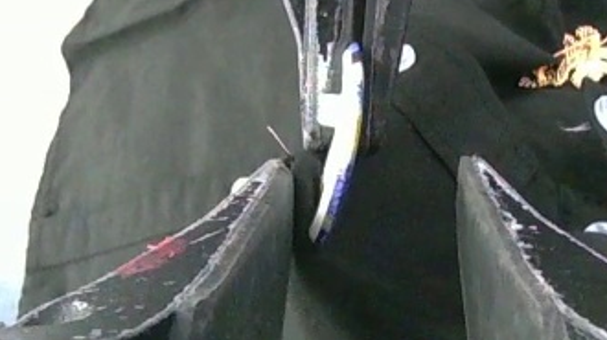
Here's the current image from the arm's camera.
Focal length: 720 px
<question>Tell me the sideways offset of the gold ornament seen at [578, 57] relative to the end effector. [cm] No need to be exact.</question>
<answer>7 right</answer>
